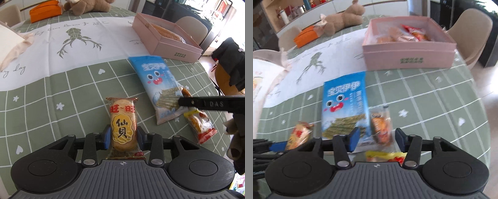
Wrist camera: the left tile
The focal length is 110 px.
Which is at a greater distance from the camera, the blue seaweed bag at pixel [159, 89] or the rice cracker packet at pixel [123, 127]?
The blue seaweed bag.
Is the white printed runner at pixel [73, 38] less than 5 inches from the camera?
No.
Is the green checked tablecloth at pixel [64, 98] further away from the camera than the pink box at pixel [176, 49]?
No.
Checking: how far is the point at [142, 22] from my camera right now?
Around 30.1 centimeters.
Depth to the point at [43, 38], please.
Around 24.6 centimeters.
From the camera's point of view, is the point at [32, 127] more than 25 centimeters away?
No.
